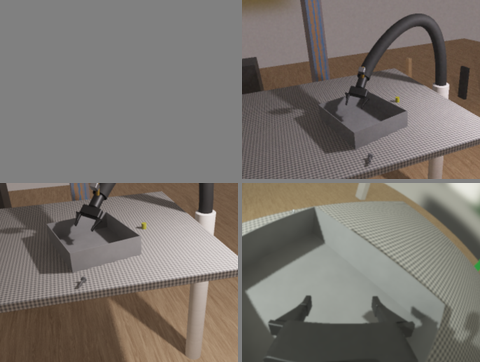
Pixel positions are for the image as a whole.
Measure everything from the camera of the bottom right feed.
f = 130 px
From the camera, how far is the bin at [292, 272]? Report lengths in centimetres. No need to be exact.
22cm
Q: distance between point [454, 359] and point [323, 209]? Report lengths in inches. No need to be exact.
21in
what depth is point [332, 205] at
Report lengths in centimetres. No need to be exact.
40cm
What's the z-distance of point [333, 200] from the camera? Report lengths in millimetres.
2214mm
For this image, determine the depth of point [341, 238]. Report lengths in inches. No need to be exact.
10in
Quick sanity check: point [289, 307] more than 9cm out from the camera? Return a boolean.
true
